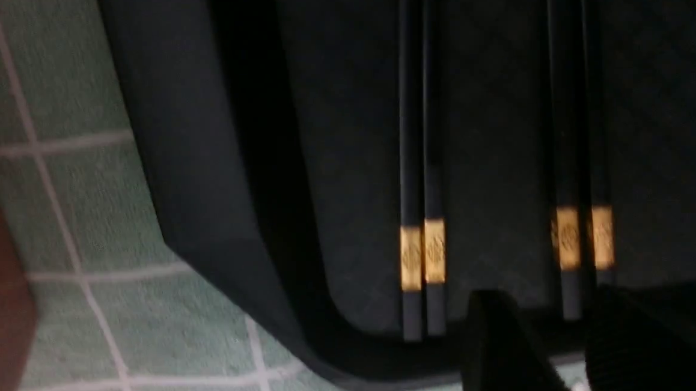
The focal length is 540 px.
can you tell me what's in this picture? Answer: two pairs of dark sticks with gold bands, which look like chopsticks, are lying in a black tray on a green checked surface, with dark gripper fingers at the bottom edge.
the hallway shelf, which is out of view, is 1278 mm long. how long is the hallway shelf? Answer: 1278 mm
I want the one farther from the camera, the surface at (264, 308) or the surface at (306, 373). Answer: the surface at (306, 373)
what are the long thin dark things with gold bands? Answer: they look like chopsticks.
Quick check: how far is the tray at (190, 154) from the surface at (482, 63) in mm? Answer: 87 mm
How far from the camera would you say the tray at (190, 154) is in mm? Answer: 123 mm
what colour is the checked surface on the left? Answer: it's a muted green with pale lines.
